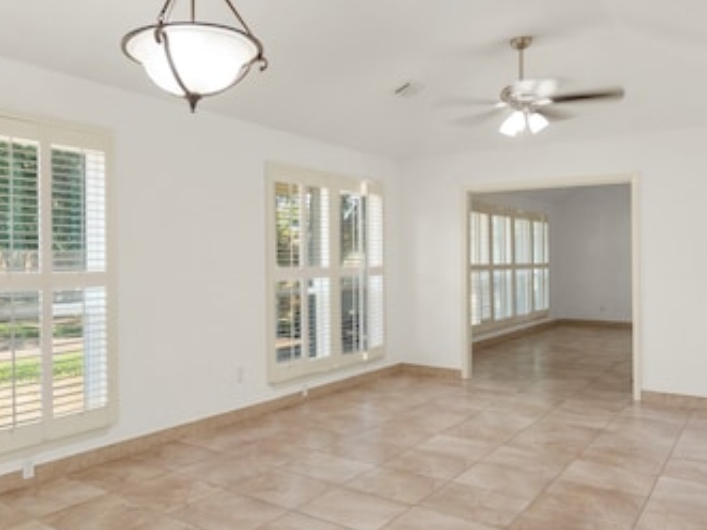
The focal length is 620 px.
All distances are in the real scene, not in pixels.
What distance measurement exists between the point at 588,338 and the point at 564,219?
2969mm

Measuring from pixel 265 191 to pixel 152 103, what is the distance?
56.0 inches

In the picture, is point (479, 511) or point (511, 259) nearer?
point (479, 511)

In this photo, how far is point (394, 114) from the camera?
570 centimetres

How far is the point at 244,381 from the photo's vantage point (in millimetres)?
5239

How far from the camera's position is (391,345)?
734 centimetres

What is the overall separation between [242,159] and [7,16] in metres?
2.43

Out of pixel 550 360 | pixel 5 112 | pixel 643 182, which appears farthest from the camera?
pixel 550 360

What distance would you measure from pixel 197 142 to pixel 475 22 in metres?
2.17

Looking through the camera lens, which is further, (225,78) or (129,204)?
(129,204)

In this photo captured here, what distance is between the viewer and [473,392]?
6638 millimetres

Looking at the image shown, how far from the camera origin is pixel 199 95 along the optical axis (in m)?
1.95

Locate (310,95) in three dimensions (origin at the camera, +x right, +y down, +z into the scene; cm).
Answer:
(-36, -135, 489)

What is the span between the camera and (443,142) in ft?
22.1

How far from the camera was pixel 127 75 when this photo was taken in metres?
3.84

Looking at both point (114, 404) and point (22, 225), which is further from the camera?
point (114, 404)

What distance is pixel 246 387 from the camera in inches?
207

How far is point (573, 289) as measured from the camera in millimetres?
13013

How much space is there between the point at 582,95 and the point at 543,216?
863 centimetres

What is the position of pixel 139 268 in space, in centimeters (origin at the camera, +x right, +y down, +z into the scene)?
(-153, 2, 419)

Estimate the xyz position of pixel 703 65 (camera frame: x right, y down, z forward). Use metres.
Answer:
(2.34, -1.38, 4.72)

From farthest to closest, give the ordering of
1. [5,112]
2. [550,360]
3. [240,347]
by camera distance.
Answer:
1. [550,360]
2. [240,347]
3. [5,112]

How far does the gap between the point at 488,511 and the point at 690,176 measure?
13.3ft
